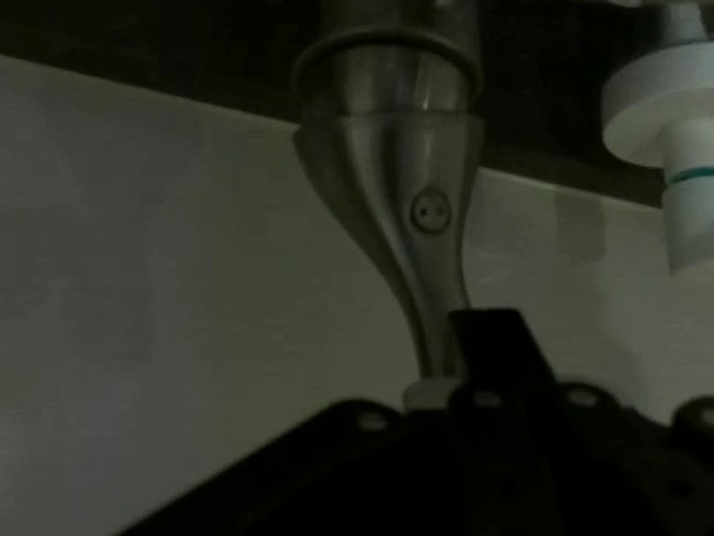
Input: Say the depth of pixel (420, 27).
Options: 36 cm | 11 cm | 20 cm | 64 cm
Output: 20 cm
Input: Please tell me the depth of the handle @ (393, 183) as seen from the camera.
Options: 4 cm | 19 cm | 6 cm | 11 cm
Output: 19 cm
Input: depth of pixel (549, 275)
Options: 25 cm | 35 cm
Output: 35 cm
